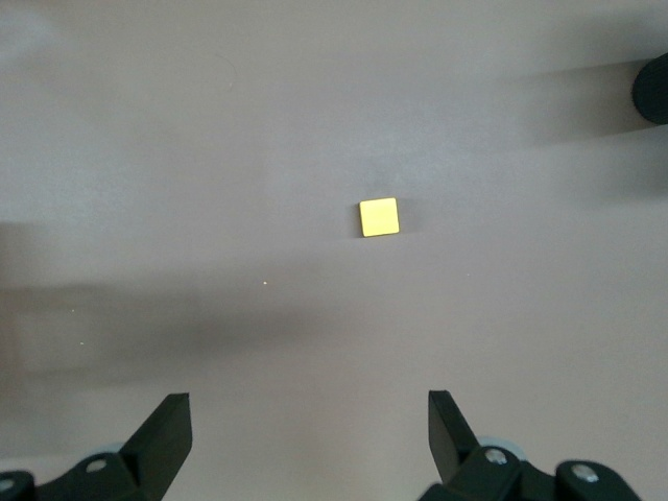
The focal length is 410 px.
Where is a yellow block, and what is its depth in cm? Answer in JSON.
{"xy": [379, 214], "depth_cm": 57.3}
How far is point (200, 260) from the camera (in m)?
0.624
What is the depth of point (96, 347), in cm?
64.7
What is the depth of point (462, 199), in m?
0.602
